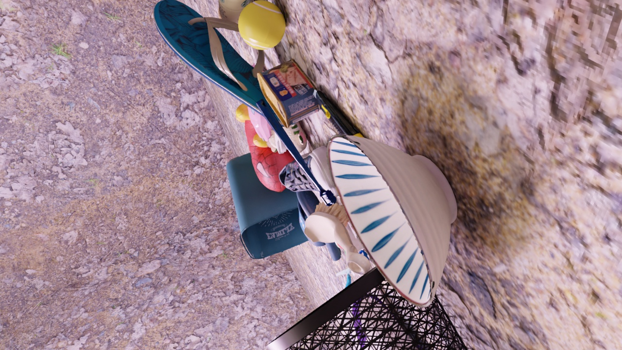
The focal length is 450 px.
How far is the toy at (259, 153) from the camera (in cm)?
101.5
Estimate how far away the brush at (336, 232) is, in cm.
61.8
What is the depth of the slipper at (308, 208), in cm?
91.8
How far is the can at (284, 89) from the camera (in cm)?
66.9
